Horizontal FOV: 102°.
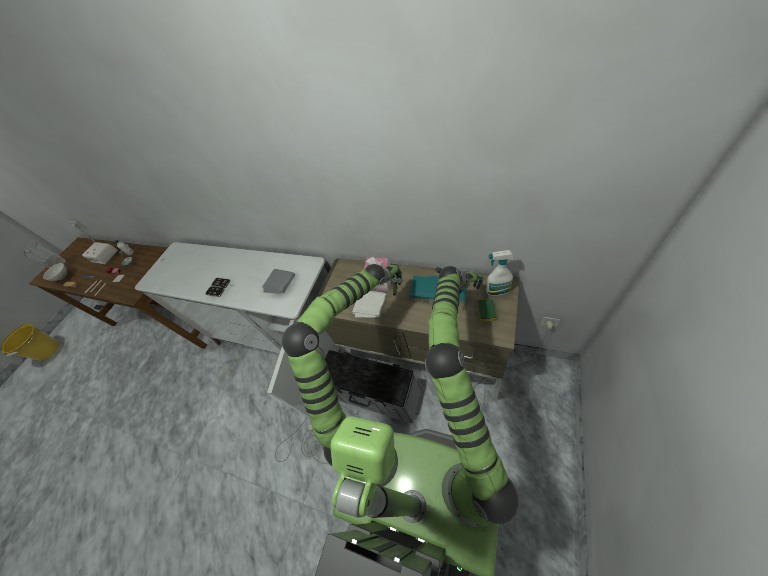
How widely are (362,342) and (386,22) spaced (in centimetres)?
137.0

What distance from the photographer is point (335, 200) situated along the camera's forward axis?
4.610 ft

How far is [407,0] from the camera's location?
76.2 cm

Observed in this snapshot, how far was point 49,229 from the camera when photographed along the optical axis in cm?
272.4

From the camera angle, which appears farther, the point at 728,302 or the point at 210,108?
the point at 210,108

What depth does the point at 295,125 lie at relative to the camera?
1.144m

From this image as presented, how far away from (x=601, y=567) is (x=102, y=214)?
133.99 inches

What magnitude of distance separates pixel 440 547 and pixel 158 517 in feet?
6.258

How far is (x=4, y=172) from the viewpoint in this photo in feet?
6.875

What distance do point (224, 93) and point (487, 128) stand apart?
926mm

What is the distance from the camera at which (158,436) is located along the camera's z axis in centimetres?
222.8

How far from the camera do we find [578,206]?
1.084m

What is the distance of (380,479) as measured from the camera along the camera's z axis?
0.466m

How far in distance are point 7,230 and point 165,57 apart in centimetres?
307.3

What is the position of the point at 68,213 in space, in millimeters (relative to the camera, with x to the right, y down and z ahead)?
(-2359, -557, 2339)

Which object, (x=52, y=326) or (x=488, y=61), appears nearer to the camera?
(x=488, y=61)

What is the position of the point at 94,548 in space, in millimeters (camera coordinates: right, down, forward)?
(-1753, 1577, 1894)

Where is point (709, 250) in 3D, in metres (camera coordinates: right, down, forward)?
(0.889, -0.102, 0.854)

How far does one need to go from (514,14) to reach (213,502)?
8.659 feet

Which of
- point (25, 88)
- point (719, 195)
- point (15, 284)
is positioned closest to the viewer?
point (719, 195)

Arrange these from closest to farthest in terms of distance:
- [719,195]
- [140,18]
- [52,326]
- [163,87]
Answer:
1. [719,195]
2. [140,18]
3. [163,87]
4. [52,326]

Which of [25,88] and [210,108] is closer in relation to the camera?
[210,108]

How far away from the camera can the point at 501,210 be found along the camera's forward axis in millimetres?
1190
